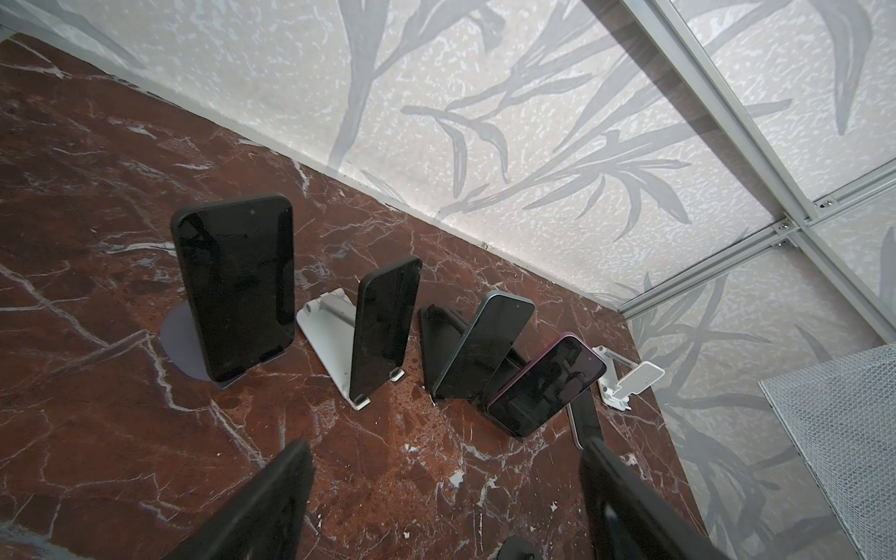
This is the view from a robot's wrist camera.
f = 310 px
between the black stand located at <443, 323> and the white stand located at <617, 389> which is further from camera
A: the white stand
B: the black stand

A

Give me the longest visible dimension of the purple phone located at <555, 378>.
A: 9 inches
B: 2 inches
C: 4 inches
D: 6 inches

D

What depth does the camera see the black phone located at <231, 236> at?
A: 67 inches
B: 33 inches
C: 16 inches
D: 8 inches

D

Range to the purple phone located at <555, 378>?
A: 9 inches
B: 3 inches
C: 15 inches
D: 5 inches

C

